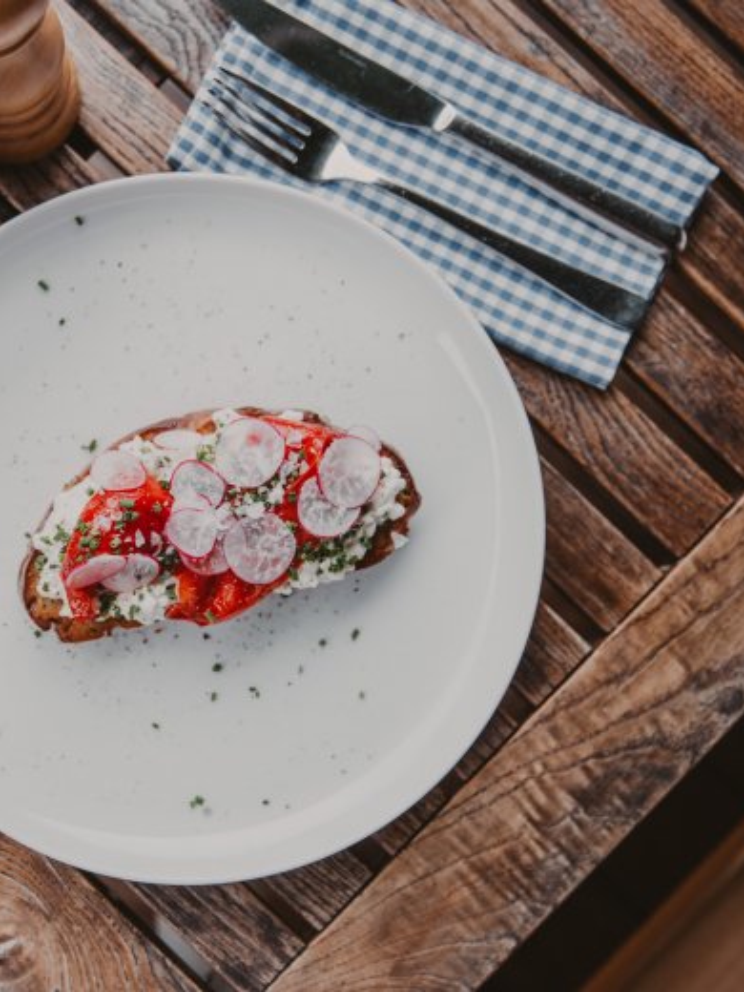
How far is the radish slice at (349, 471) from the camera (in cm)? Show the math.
Endpoints: (351, 434), (351, 508)
True size: about 2.8 cm
Size in pixels = 508 - 434 = 74 px
Focal length: about 1860 px
Depth = focal length * true size / size in pixels = 1860 * 2.8 / 74 = 70.4 cm
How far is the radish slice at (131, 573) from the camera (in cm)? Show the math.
Endpoints: (103, 581), (161, 572)
True size: about 2.2 cm
Size in pixels = sqrt((161 - 103)^2 + (581 - 572)^2) = 59 px
Depth = focal length * true size / size in pixels = 1860 * 2.2 / 59 = 69.4 cm
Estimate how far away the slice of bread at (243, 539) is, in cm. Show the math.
Endpoints: (20, 599), (401, 456)
True size: about 15.8 cm
Size in pixels = sqrt((401 - 20)^2 + (599 - 456)^2) = 407 px
Depth = focal length * true size / size in pixels = 1860 * 15.8 / 407 = 72.2 cm
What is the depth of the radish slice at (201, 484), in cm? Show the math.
Endpoints: (169, 484), (225, 484)
True size: about 2.1 cm
Size in pixels = 225 - 169 = 56 px
Depth = focal length * true size / size in pixels = 1860 * 2.1 / 56 = 69.8 cm
